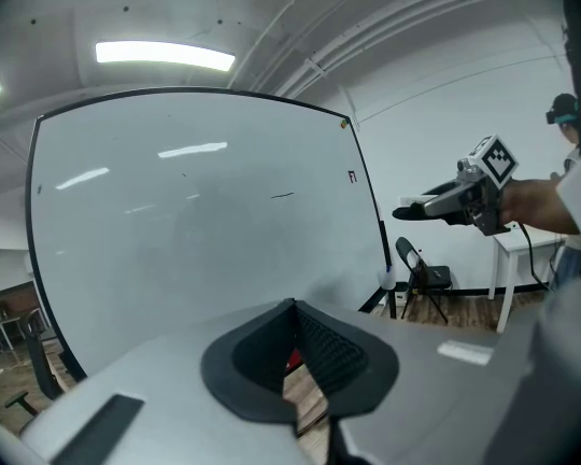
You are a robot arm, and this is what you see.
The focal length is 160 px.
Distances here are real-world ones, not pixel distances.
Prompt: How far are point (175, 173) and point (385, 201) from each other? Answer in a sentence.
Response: The actual distance between point (175, 173) and point (385, 201) is close to 1952 mm.

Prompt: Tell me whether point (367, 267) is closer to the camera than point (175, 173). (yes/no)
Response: no

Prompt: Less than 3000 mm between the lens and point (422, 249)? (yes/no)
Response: yes

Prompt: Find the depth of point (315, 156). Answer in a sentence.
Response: Seen from the camera, point (315, 156) lies at a depth of 559 mm.

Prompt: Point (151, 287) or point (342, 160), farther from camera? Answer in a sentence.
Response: Between point (151, 287) and point (342, 160), the more distant from the lens is point (342, 160).

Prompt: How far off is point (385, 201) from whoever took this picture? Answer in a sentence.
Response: Point (385, 201) lies at roughly 1697 mm from the camera.

